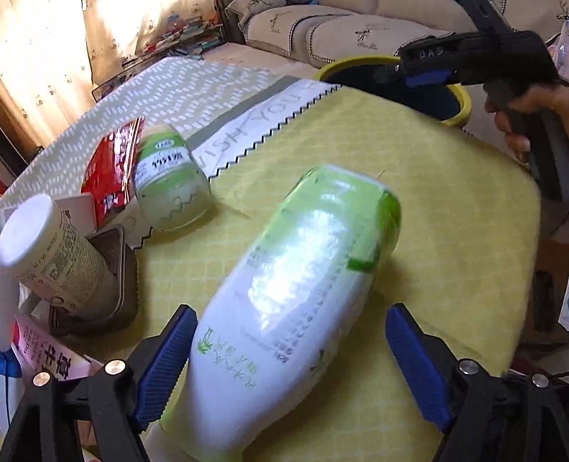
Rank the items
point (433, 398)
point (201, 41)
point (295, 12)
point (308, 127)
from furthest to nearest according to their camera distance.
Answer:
1. point (201, 41)
2. point (295, 12)
3. point (308, 127)
4. point (433, 398)

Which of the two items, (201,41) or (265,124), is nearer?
(265,124)

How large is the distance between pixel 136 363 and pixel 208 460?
0.199ft

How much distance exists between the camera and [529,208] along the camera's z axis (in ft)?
0.58

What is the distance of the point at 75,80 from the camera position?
6.064ft

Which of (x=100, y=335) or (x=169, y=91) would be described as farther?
(x=169, y=91)

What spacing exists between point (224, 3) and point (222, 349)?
2.67 metres

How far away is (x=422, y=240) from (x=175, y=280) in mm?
178

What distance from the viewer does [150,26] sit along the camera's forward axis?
1.99 meters

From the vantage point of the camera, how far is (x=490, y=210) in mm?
183

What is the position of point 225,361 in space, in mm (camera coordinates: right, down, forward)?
(-23, 50, 98)

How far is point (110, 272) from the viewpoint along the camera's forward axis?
172 millimetres

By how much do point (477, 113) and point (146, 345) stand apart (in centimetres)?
108.9

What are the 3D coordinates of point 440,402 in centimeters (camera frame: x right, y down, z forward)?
(4.5, 4.9, 6.2)

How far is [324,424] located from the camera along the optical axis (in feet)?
0.41

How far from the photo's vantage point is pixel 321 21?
4.287ft

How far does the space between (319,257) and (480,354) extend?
0.12 meters

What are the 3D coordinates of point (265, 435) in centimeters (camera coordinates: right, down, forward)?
(-1.1, 11.2, 12.6)

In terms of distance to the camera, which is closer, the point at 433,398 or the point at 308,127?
the point at 433,398

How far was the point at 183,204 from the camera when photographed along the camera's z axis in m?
0.20

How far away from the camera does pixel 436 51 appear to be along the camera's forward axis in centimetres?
17.5

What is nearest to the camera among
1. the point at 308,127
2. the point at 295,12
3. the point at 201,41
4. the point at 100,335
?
the point at 100,335

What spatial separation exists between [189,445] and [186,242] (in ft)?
0.49
